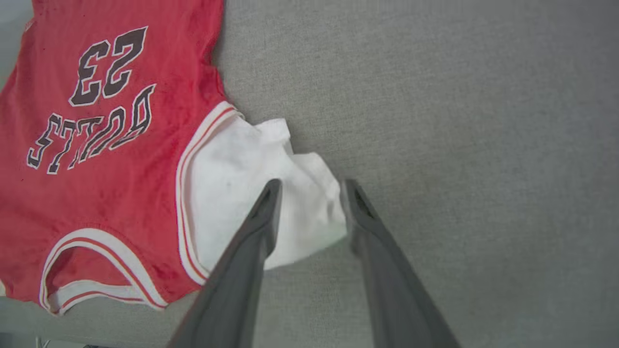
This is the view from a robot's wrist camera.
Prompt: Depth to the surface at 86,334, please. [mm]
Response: Roughly 207 millimetres.

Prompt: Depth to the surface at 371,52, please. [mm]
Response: Roughly 187 millimetres.

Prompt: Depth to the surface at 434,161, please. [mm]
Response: Roughly 162 millimetres.

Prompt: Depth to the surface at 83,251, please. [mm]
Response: Roughly 211 millimetres.

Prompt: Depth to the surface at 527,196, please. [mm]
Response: Roughly 147 millimetres.

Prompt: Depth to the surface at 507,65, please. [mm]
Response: Roughly 167 millimetres.

